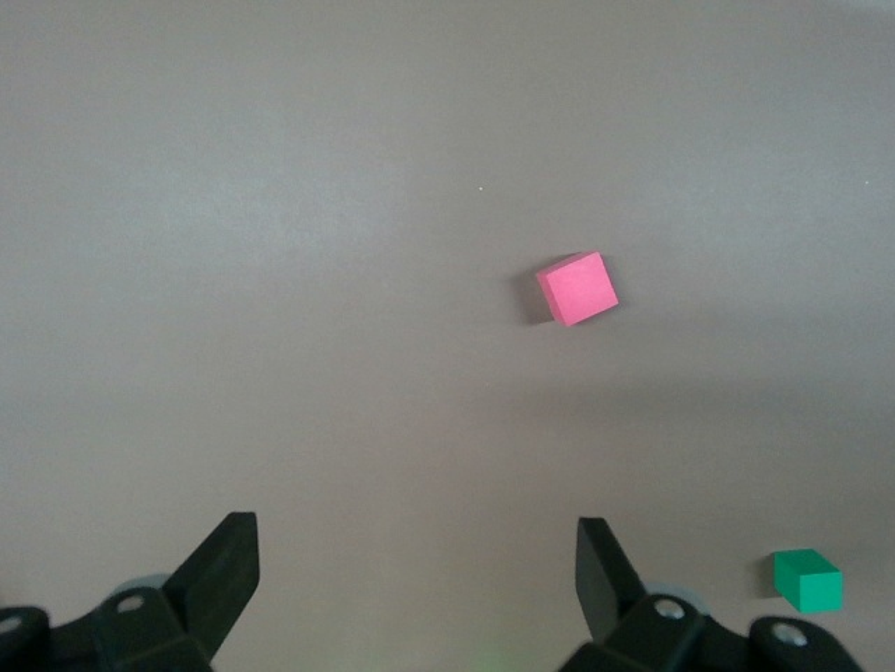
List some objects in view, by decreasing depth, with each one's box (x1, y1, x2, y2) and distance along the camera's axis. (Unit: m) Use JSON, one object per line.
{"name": "green cube", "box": [773, 549, 843, 613], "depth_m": 0.626}
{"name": "pink cube", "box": [537, 252, 618, 326], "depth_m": 0.560}

